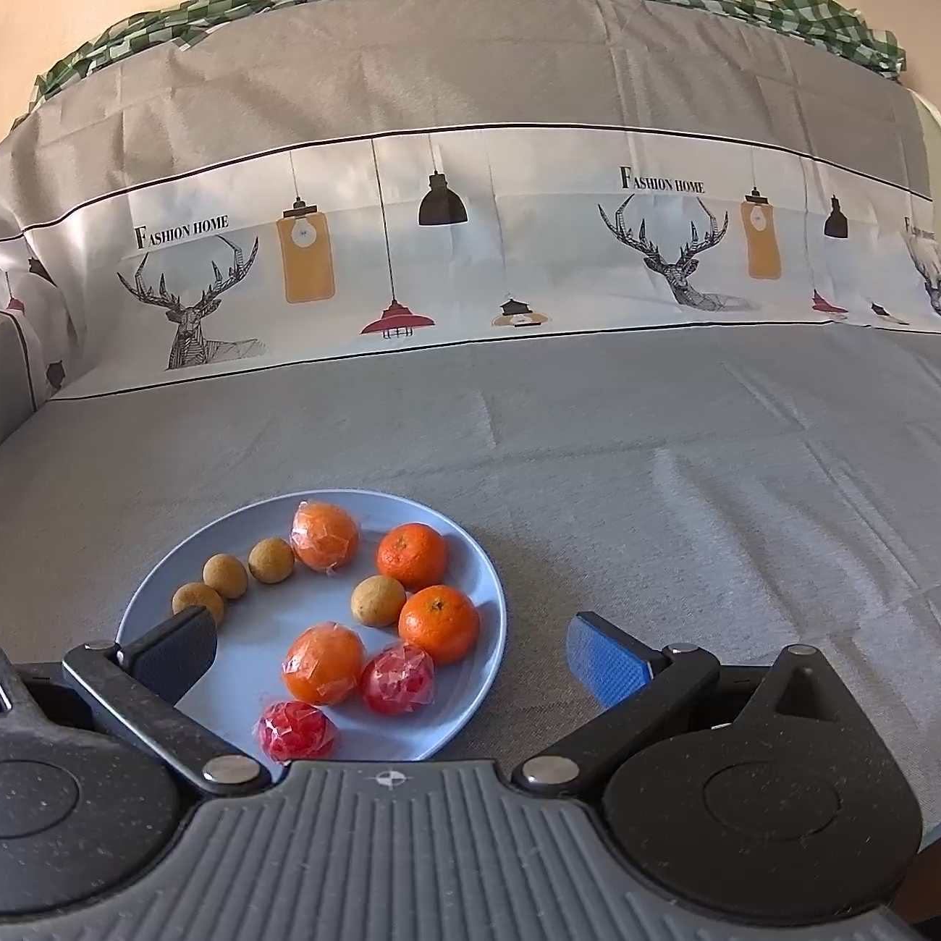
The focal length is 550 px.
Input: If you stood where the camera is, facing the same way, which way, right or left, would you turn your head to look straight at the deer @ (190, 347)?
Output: left
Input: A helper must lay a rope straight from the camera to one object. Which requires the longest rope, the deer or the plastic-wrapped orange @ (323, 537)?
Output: the deer
